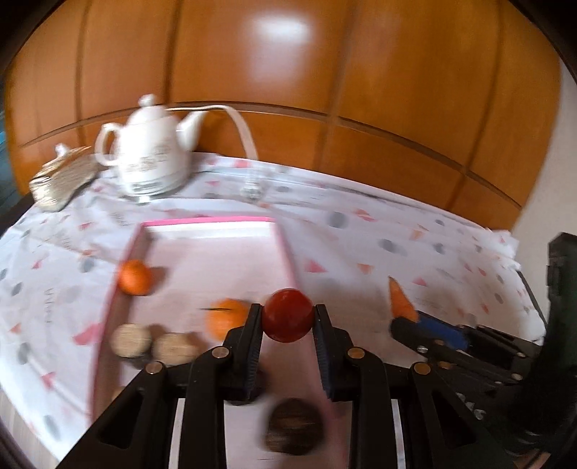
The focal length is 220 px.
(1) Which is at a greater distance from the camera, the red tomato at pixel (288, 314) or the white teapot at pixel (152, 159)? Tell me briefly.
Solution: I'd go with the white teapot.
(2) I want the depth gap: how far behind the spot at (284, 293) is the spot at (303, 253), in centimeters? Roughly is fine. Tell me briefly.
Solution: Around 18 cm deeper.
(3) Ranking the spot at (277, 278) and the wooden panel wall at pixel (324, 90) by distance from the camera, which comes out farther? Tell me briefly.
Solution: The wooden panel wall at pixel (324, 90), I'd say.
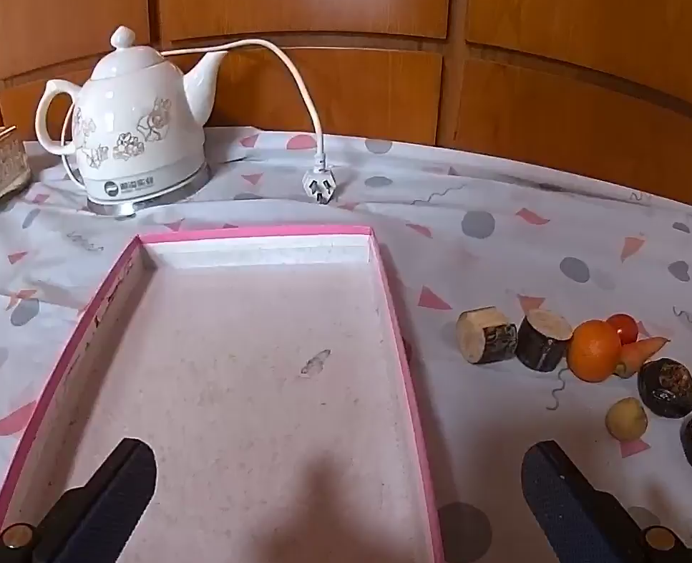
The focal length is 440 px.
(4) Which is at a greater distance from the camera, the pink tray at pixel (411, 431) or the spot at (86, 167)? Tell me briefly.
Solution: I'd go with the spot at (86, 167).
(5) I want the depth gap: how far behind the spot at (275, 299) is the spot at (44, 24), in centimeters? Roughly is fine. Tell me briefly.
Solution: Around 17 cm deeper.
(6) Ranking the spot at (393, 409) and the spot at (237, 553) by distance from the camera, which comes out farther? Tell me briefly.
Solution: The spot at (393, 409), I'd say.
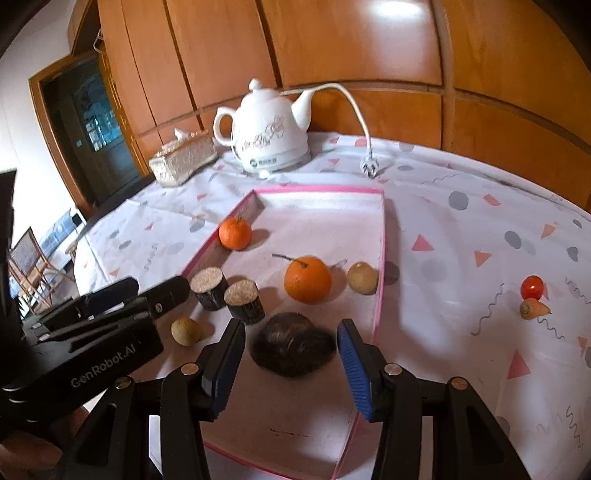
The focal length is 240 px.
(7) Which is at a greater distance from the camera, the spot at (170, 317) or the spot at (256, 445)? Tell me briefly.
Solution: I'd go with the spot at (170, 317).
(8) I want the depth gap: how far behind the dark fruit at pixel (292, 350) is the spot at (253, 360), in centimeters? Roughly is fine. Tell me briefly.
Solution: Around 2 cm deeper.
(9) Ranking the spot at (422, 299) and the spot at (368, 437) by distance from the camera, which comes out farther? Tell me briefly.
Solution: The spot at (422, 299), I'd say.
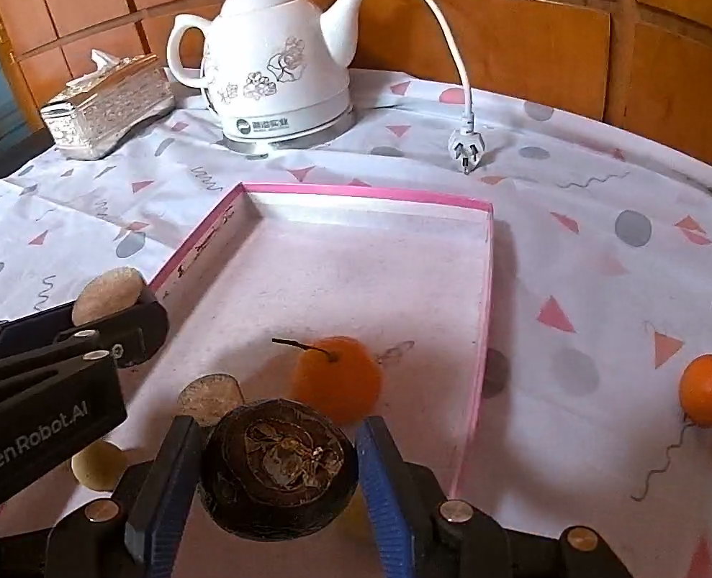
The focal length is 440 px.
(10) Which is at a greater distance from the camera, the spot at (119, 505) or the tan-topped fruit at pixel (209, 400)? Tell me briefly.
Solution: I'd go with the tan-topped fruit at pixel (209, 400).
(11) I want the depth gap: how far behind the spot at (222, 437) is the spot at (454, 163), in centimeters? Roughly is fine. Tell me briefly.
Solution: Around 27 cm deeper.
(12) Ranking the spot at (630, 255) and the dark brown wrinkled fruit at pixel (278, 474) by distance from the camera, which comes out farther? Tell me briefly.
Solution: The spot at (630, 255), I'd say.
